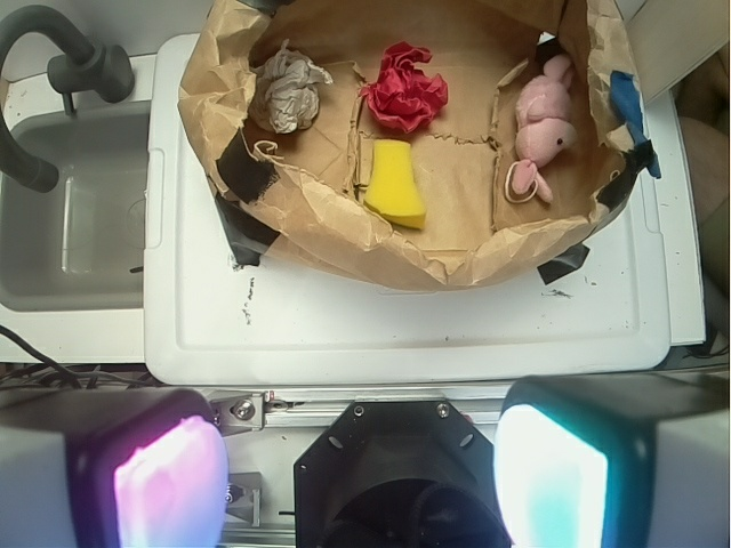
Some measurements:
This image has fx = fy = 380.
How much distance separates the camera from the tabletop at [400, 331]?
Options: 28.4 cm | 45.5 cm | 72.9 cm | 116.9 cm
28.4 cm
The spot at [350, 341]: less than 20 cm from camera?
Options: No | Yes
No
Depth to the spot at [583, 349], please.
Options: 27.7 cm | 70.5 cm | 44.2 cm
27.7 cm
